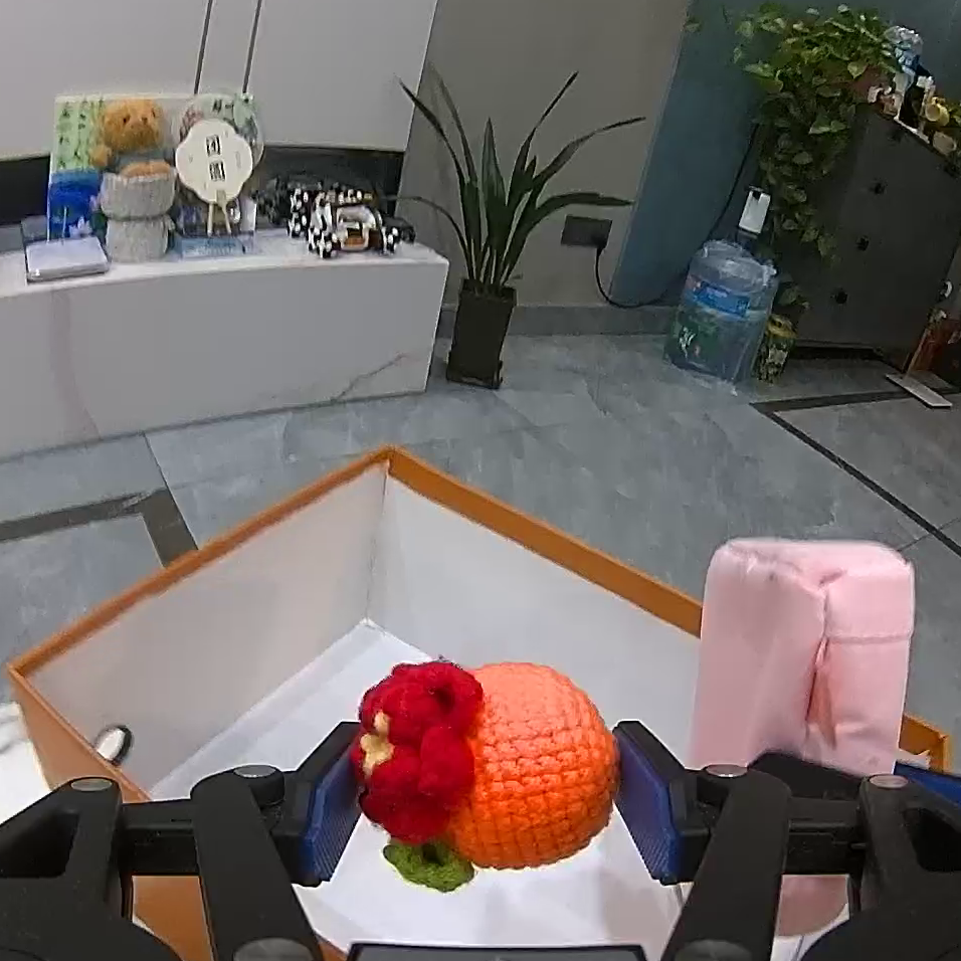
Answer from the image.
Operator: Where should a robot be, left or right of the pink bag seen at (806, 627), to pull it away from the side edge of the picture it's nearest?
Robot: left
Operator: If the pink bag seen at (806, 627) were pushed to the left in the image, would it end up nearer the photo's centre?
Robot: yes
